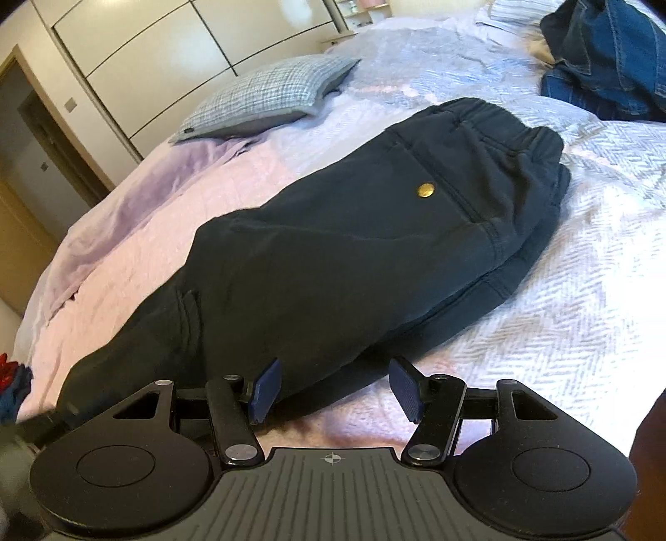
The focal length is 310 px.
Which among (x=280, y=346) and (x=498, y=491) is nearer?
(x=498, y=491)

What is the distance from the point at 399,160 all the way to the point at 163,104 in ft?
6.324

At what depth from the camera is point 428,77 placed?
1.505ft

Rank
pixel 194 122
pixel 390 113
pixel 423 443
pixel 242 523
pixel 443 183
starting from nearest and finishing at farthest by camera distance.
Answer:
1. pixel 242 523
2. pixel 423 443
3. pixel 443 183
4. pixel 390 113
5. pixel 194 122

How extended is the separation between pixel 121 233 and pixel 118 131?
148.4cm

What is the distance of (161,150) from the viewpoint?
59.1 cm

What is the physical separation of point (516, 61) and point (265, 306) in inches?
23.95

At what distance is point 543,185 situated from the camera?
6.71 inches

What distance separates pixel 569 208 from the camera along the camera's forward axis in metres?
0.178

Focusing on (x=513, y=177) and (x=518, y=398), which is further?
(x=513, y=177)

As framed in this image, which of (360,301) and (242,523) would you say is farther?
(360,301)

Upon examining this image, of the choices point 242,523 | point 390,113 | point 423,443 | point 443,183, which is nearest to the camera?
point 242,523

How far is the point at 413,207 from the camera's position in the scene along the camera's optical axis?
224 millimetres

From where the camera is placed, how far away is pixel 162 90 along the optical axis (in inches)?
54.72

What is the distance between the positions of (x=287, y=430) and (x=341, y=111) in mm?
531

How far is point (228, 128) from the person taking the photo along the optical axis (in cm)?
57.6

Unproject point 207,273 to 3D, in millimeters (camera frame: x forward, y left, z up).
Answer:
(259, 114, 13)

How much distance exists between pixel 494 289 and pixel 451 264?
3.3 centimetres

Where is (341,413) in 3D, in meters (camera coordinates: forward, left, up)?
(0.174, -0.004, -0.075)

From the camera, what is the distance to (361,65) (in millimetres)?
624

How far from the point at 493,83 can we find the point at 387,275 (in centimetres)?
44.7

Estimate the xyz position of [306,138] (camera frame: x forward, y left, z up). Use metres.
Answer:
(0.490, 0.049, 0.258)

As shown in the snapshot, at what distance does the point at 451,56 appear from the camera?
1.503ft
